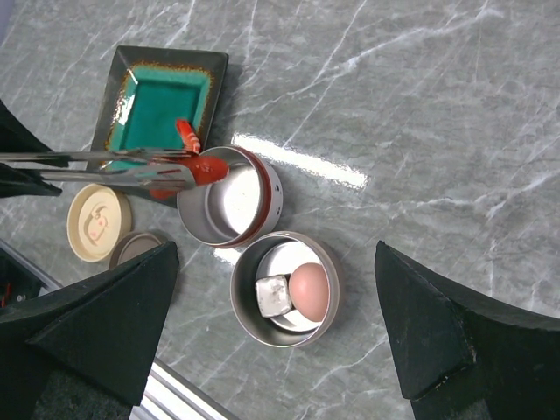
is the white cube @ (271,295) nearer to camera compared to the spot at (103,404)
nope
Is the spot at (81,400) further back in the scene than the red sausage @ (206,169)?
nope
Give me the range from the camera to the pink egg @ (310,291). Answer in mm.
around 335 mm
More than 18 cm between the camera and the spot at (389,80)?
yep
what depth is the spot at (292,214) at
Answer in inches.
around 15.8 in
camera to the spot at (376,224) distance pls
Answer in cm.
around 36.1 cm
